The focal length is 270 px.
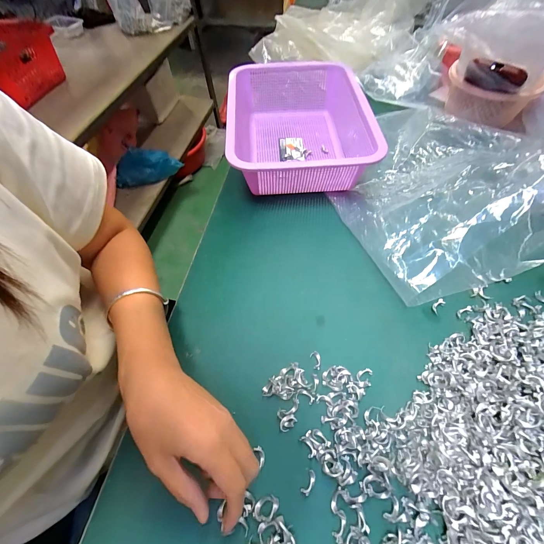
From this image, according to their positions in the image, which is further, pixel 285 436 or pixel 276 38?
pixel 276 38

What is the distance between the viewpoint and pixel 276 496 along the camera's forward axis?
0.775ft

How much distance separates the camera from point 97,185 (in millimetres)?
278

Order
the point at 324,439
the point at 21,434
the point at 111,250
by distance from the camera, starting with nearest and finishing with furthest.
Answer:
1. the point at 21,434
2. the point at 324,439
3. the point at 111,250

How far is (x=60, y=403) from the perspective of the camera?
8.11 inches

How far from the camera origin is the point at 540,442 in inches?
8.63

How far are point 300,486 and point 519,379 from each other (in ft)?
0.74

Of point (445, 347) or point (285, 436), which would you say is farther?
point (445, 347)

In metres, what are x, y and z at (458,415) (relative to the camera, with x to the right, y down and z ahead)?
(0.173, 0.134, 0.252)

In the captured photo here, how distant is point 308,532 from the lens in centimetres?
22.3

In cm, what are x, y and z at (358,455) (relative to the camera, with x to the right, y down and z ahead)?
(7.9, 16.9, 24.8)

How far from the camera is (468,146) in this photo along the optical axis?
398mm

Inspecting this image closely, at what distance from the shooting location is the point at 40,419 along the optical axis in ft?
0.63

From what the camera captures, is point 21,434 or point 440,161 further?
point 440,161

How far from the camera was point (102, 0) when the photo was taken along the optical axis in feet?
3.80

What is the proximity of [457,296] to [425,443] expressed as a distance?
172mm

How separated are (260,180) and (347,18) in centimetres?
55.9

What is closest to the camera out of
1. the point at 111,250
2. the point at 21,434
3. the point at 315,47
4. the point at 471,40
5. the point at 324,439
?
the point at 21,434

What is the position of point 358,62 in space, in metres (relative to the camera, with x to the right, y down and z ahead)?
(0.189, -0.458, 0.591)

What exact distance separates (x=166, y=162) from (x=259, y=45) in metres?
0.72

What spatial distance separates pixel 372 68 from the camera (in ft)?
1.80

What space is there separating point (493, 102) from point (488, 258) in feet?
0.90

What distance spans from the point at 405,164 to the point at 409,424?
390mm
